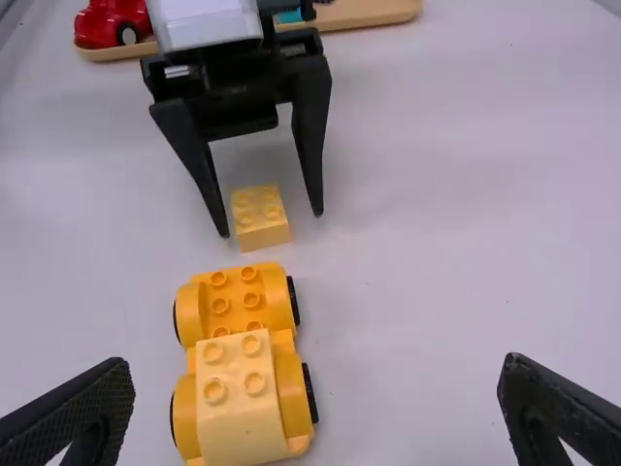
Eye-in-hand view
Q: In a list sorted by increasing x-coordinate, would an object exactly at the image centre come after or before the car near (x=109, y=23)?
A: after
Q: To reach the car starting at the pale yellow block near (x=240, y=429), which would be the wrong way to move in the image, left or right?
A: right
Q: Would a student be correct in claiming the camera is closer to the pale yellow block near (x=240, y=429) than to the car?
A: yes
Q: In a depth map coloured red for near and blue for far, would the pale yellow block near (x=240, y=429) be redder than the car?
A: yes
